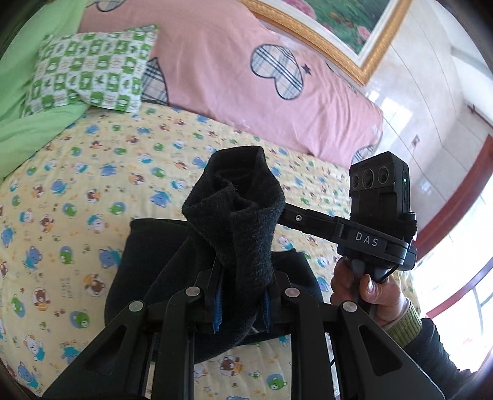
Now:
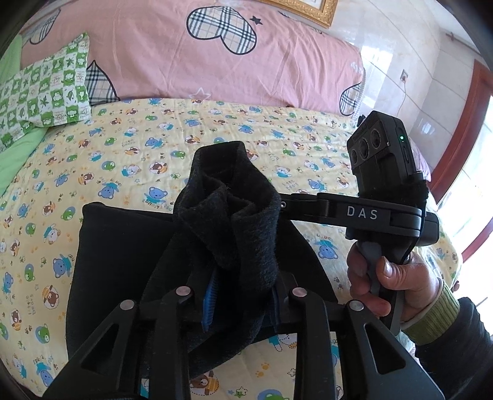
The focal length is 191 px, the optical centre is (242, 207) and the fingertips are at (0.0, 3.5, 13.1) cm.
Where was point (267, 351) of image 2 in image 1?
[277, 346]
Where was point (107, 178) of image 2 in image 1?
[159, 186]
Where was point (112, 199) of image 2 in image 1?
[164, 208]
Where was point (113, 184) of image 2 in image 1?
[164, 193]
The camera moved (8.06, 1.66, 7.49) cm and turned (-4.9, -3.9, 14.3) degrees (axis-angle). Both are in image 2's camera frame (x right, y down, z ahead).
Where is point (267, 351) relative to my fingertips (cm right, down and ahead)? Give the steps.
In image 1: (277, 346)
Lens distortion: too large to triangulate
Depth by eye ≈ 13.8 cm
Right of the camera ≈ 2.3 cm
Down from the camera ≈ 13.4 cm
Offset = (right, down, depth) − fingertips = (2.3, 13.4, 13.8) − (0.0, 3.5, 13.1) = (2.3, 9.9, 0.7) cm
Between the fingers? no
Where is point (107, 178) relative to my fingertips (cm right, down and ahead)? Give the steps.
In image 1: (159, 186)
Lens distortion: too large to triangulate
Depth by eye ≈ 24.8 cm
Right of the camera ≈ -21.6 cm
Down from the camera ≈ -4.6 cm
Offset = (right, down, depth) − fingertips = (-21.6, -4.6, 24.8) − (0.0, 3.5, 13.1) = (-21.6, -8.1, 11.7) cm
Between the fingers? no
